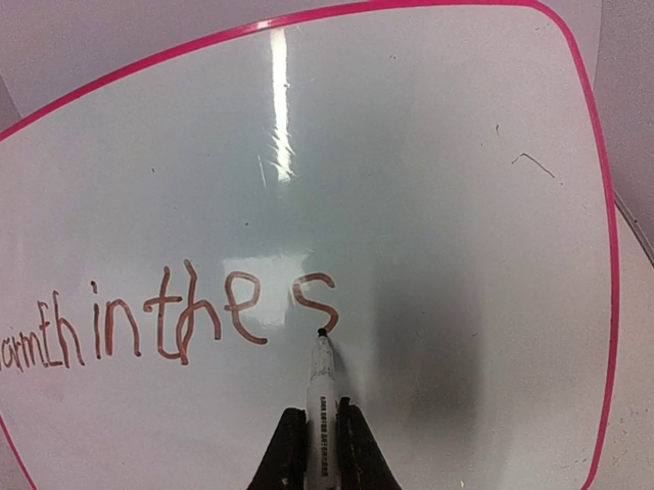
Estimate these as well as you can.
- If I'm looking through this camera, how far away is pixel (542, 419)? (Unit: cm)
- 14.2cm.
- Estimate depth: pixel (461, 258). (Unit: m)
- 0.140m.
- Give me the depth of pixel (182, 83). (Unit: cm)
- 14.2cm.
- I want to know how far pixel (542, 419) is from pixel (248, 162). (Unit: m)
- 0.190m.
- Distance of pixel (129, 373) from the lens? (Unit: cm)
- 15.9cm.
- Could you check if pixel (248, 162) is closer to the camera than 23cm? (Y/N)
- Y.
